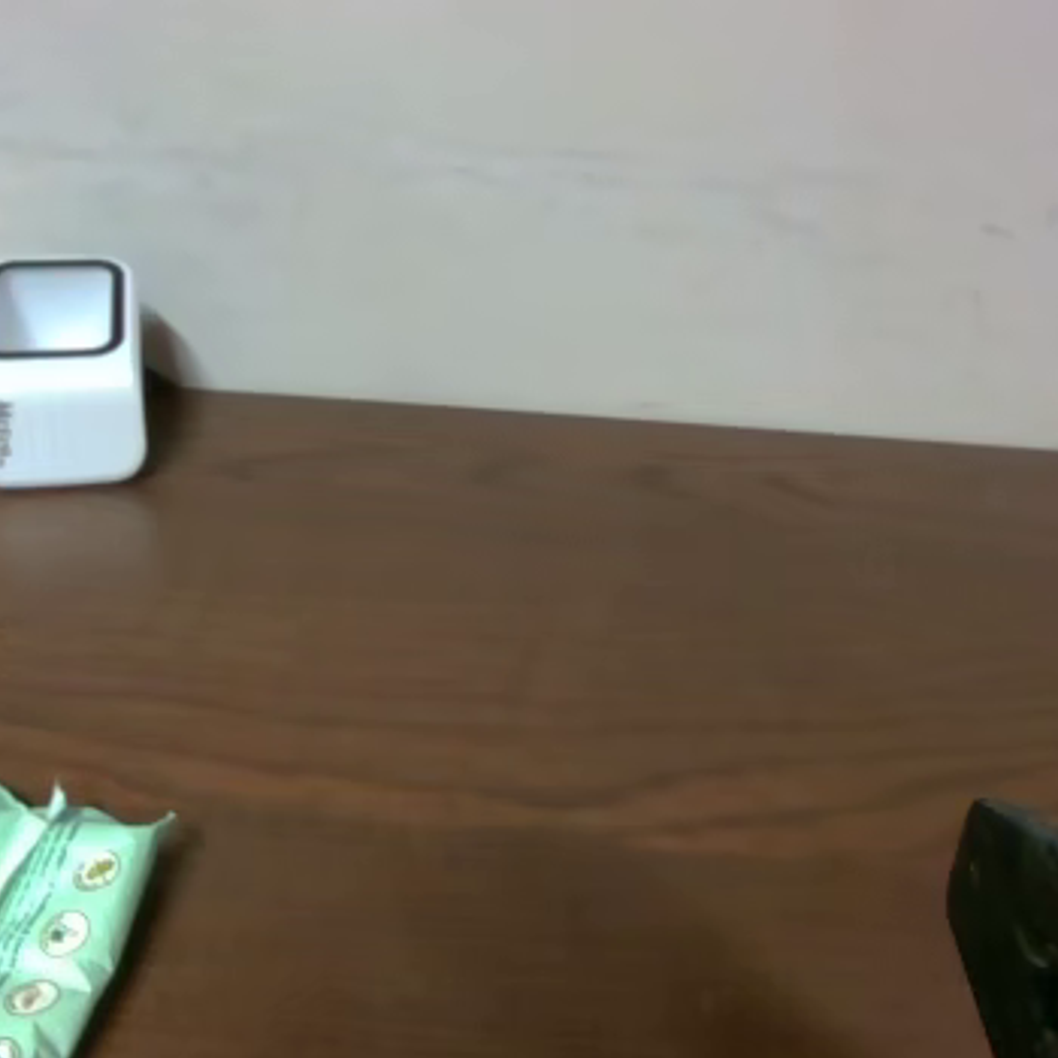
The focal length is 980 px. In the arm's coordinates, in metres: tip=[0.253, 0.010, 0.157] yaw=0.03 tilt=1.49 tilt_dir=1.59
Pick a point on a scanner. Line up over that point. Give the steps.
Scanner: at (55, 370)
Where the gripper would land: below the image
Offset right in the image ≈ -0.185 m
Offset up in the image ≈ 0.392 m
Image right, in the arm's axes = (cos(yaw), sin(yaw)) = (cos(0.03), sin(0.03)) = (1.000, 0.030)
Image up, in the arm's axes = (-sin(yaw), cos(yaw)) = (-0.030, 1.000)
Move = offset right · image right + offset up · image up = -0.185 · (1.000, 0.030) + 0.392 · (-0.030, 1.000) = (-0.197, 0.386) m
New position = tip + move = (0.253, 0.010) + (-0.197, 0.386) = (0.056, 0.396) m
Length of the move = √((-0.197)² + 0.386²) = 0.433 m
Lined up before moving (within 0.02 m)? 0.433 ≥ 0.02, so no
